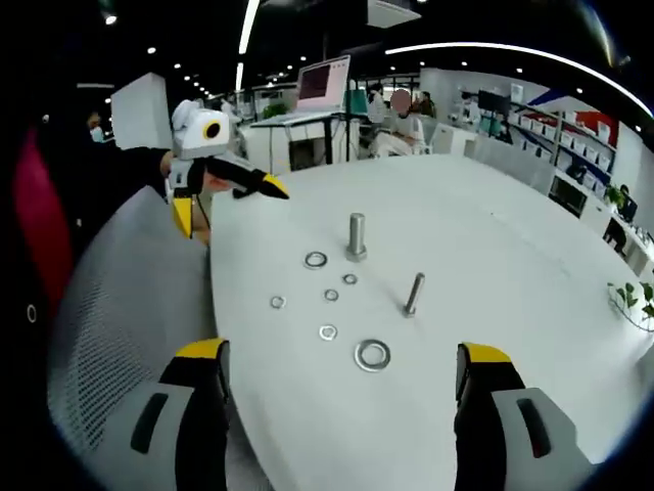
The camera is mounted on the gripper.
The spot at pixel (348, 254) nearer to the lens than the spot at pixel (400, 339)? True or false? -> False
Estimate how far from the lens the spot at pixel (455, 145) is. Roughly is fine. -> 235 cm
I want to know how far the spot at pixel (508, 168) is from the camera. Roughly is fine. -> 75 cm
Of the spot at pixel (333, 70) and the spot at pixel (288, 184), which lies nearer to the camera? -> The spot at pixel (288, 184)
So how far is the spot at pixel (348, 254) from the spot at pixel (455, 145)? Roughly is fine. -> 295 cm
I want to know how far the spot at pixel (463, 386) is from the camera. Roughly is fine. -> 7 cm
